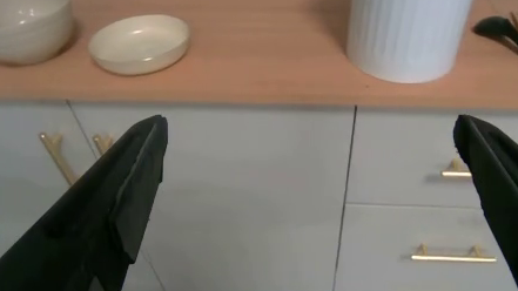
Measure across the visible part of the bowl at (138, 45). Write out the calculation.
True span: about 12.4 cm
Opposite edges: (92, 57), (189, 32)
Span in pixels = sqrt((189 - 92)^2 + (57 - 32)^2) = 100 px
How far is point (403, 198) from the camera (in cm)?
56.0
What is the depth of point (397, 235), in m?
0.621
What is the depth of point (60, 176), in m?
0.579
